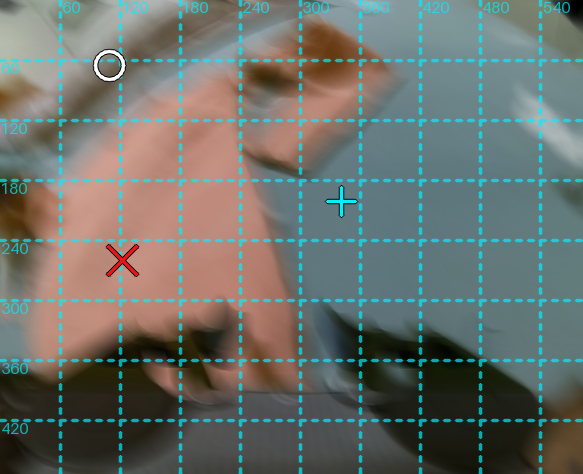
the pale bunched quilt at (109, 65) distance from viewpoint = 60.2 cm
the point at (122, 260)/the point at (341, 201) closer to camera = the point at (341, 201)
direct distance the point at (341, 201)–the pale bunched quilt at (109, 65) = 95.5 cm
